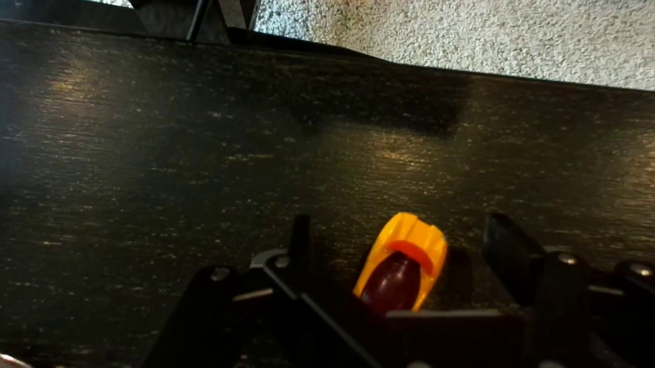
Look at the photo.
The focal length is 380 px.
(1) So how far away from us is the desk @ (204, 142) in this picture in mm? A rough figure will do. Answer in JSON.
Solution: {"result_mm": 187}
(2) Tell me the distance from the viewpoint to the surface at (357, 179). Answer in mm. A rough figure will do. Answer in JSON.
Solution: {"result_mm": 187}
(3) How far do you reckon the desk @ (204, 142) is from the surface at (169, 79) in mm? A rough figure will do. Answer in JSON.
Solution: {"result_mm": 40}
